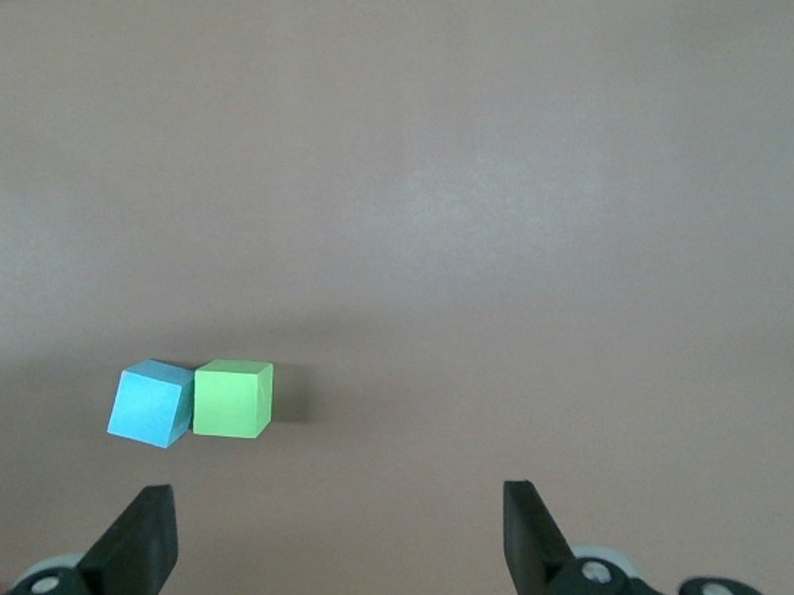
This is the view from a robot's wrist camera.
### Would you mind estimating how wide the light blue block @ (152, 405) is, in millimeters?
Around 72 mm

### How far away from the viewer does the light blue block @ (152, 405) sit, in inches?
Around 20 in

